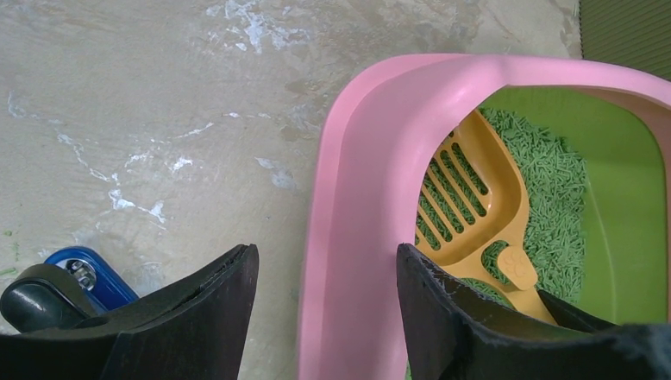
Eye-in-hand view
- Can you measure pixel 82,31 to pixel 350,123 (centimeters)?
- 20.4 cm.
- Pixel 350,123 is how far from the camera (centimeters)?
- 20.4 cm.
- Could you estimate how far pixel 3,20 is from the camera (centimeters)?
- 24.7 cm.
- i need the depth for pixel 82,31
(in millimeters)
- 257 mm.
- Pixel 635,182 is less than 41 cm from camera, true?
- Yes.
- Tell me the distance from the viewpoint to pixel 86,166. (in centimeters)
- 25.6 cm.
